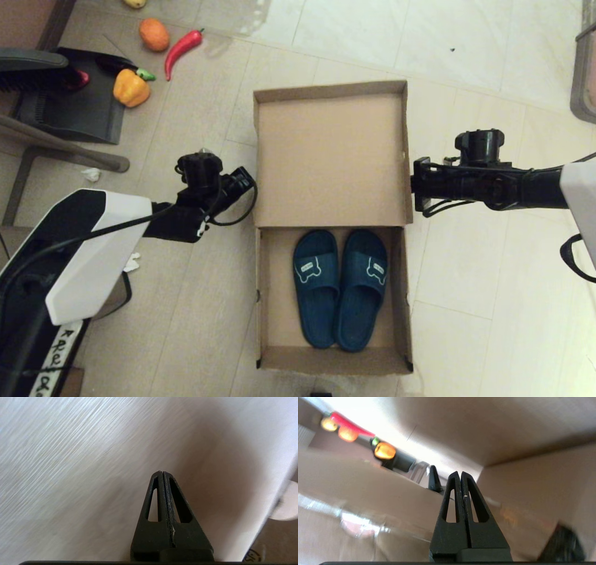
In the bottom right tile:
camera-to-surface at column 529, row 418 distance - 18.5 cm
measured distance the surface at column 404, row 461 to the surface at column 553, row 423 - 87.3 cm
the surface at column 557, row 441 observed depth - 19.6 cm
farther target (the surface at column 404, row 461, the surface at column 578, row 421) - the surface at column 404, row 461
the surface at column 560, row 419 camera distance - 16.4 cm
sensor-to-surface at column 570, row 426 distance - 16.6 cm
